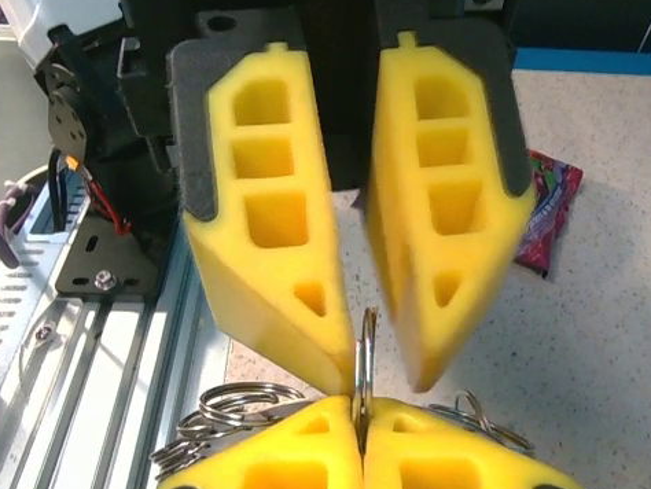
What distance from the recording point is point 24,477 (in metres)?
0.304

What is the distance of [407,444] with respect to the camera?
0.241 feet

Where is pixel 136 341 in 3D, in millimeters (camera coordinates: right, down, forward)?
(-124, 64, 363)

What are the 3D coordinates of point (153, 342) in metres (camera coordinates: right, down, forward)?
(-0.113, 0.065, 0.363)

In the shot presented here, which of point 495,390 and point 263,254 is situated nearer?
point 263,254

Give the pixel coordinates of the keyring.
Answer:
(364,353)

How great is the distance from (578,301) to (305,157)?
35.6 cm

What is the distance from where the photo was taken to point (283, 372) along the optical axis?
34.9cm

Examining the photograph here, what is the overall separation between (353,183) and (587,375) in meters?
0.276

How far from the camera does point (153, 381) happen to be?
1.133ft

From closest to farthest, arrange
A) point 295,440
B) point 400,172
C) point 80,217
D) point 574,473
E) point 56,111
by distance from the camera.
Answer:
point 295,440
point 400,172
point 574,473
point 56,111
point 80,217

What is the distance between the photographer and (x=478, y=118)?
0.102 m

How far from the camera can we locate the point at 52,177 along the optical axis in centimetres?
41.8

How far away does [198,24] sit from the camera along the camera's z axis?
4.50 inches

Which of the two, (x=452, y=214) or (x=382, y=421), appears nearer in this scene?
(x=382, y=421)

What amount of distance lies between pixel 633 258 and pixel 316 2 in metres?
0.402

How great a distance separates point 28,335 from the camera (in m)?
0.362

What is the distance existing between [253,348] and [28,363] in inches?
12.09
